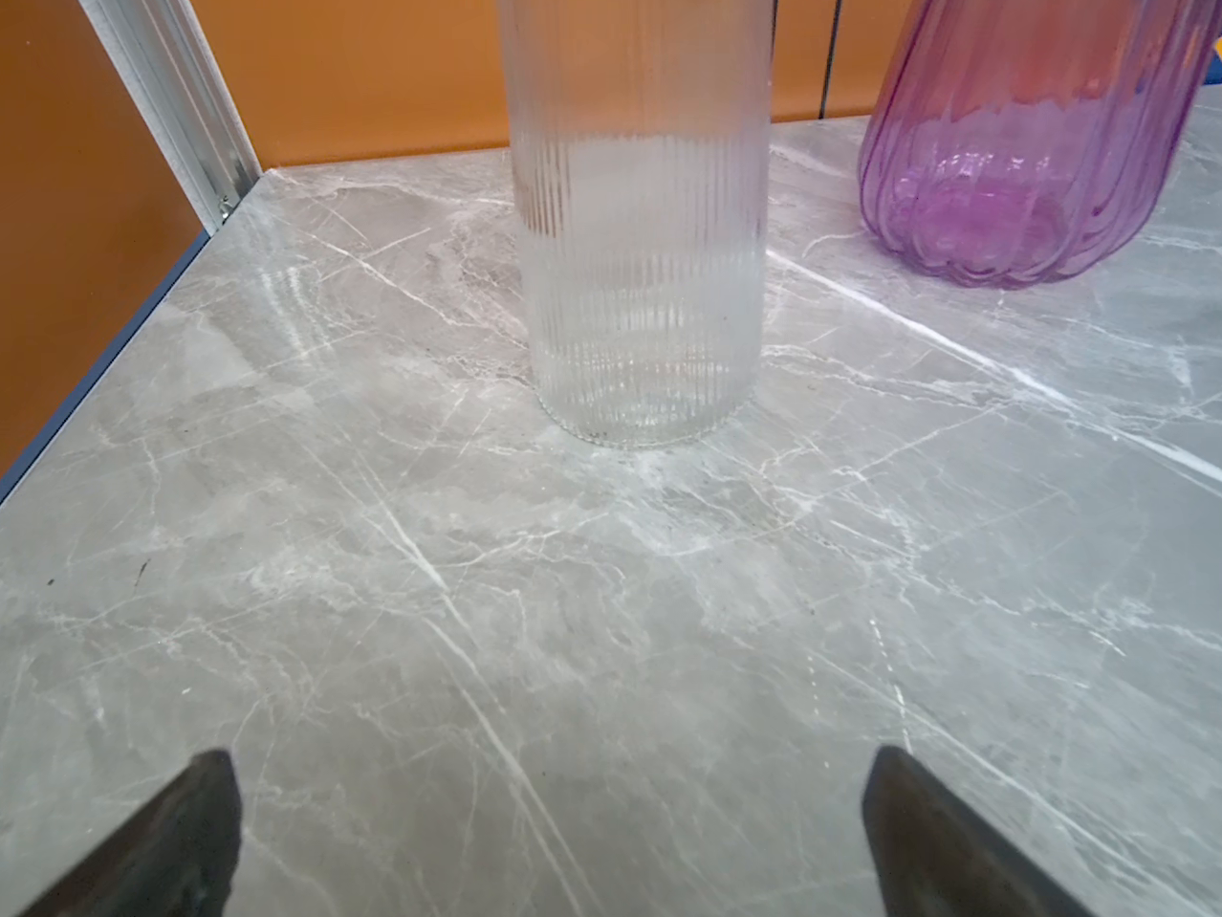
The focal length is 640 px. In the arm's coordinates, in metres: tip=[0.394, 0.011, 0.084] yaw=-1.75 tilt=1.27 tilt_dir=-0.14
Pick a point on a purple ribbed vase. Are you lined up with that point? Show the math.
Purple ribbed vase: pixel (1038, 103)
Going straight down, the gripper lands at: (586, 907)
Error right in the image ≈ 0.168 m
Error up in the image ≈ 0.191 m
Image right, in the arm's axes = (cos(yaw), sin(yaw)) = (cos(-1.75), sin(-1.75)) = (-0.178, -0.984)
Image up, in the arm's axes = (-sin(yaw), cos(yaw)) = (0.984, -0.178)
Move = error right · image right + error up · image up = 0.168 · (-0.178, -0.984) + 0.191 · (0.984, -0.178) = (0.158, -0.199) m
Goal = tip + move = (0.394, 0.011) + (0.158, -0.199) = (0.552, -0.188) m
Distance to move = √(0.158² + (-0.199)²) = 0.254 m
Lined up (within 0.02 m)? 0.254 ≥ 0.02, so no
